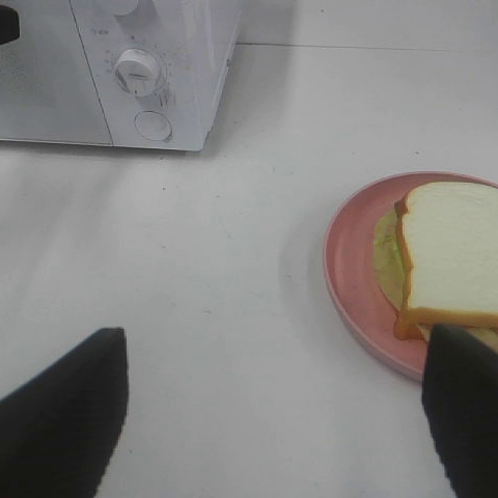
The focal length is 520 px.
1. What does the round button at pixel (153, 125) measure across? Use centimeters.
3.4
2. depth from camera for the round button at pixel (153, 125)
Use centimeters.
51.1
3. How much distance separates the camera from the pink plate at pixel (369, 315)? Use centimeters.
40.9
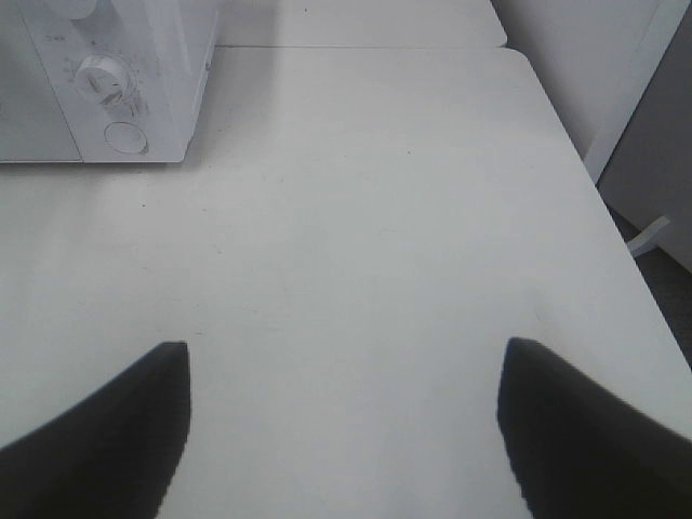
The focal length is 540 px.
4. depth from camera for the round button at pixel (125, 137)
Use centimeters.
49.0
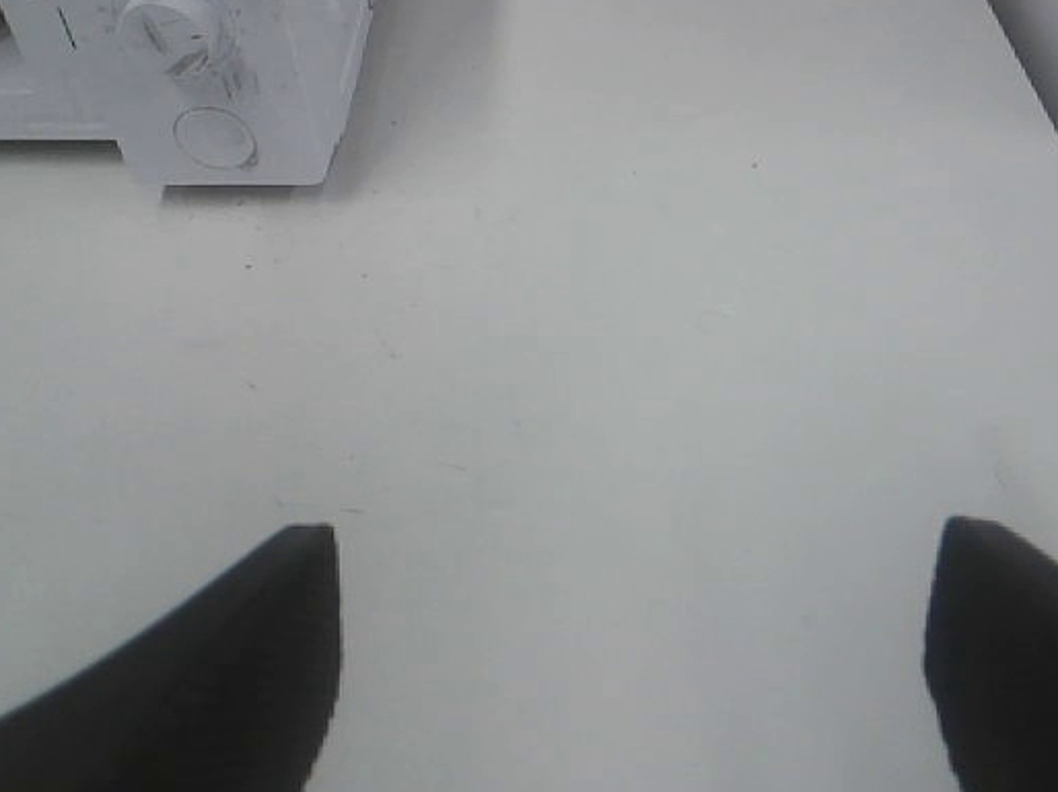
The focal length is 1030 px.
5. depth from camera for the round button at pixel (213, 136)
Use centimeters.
48.9
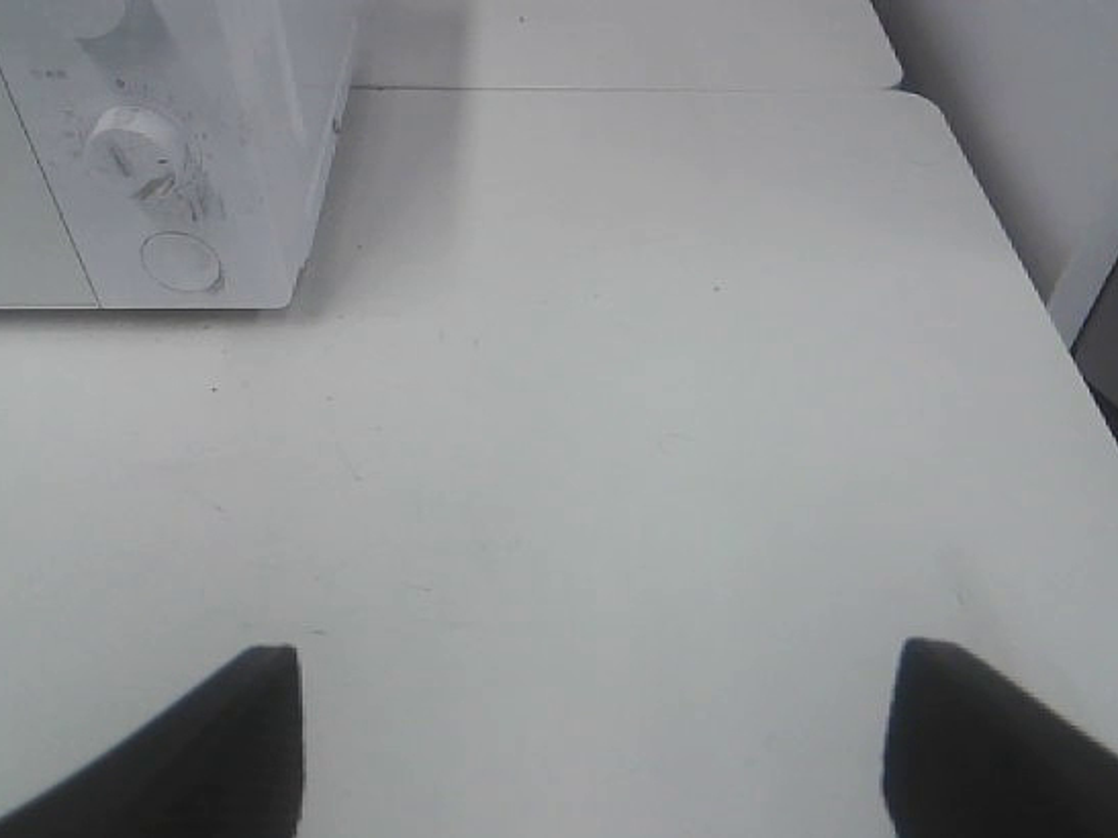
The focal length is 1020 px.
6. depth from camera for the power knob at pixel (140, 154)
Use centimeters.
42.9
